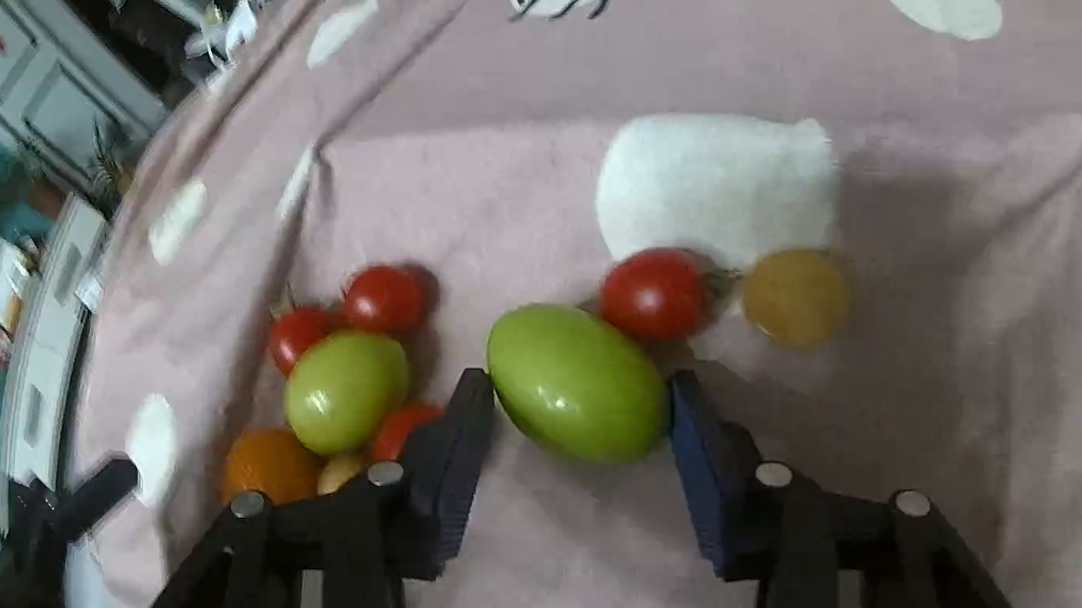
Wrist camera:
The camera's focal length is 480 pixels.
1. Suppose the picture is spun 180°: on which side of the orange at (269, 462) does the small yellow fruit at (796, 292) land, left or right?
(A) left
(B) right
A
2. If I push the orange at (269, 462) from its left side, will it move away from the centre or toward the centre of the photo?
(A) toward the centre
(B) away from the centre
A
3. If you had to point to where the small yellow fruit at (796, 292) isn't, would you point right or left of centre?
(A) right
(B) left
B
